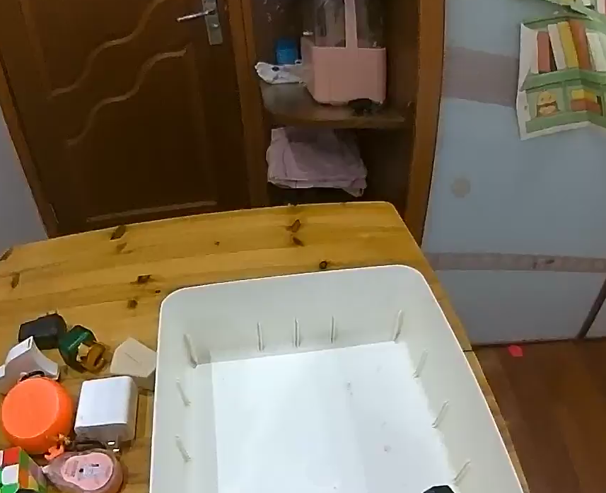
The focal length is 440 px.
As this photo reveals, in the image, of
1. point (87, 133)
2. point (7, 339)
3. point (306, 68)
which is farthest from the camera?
point (87, 133)

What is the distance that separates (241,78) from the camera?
54.93 inches

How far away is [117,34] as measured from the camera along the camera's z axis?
124.9cm

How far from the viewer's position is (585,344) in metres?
1.356

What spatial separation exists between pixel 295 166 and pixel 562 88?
2.491ft

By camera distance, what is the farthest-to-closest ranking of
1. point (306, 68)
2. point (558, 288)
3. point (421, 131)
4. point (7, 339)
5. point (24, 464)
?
point (558, 288) > point (306, 68) > point (421, 131) > point (7, 339) > point (24, 464)

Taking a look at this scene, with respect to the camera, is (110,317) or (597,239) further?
(597,239)

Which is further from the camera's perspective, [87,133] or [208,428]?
[87,133]

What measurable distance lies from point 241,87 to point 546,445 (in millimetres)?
1449

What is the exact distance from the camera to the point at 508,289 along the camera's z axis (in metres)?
1.202

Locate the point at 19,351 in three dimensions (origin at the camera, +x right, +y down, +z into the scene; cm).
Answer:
(-28.8, 9.4, 36.8)

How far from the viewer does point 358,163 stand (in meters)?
1.275

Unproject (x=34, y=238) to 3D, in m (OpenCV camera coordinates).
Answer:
(-1.030, -0.085, 1.484)

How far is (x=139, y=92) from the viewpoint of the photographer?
1.381 metres

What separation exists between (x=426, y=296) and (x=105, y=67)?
4.474 ft

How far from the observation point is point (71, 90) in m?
1.325

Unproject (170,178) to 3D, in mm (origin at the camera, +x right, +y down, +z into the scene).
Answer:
(-483, -270, 1583)

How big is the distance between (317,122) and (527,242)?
64.9 cm

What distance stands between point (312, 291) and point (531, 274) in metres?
1.022

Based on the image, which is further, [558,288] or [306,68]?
[558,288]

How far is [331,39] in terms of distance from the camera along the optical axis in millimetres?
957

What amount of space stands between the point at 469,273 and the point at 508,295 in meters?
0.176

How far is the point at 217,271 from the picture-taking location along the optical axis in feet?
1.816
